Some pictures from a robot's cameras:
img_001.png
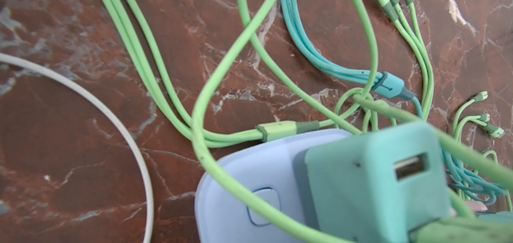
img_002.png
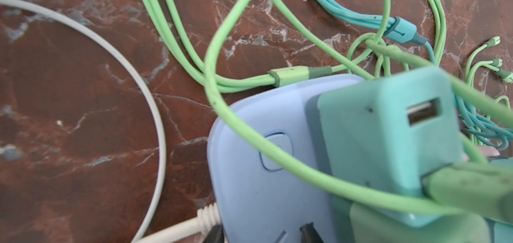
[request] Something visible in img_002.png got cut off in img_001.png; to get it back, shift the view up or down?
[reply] down
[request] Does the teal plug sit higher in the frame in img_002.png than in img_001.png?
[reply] yes
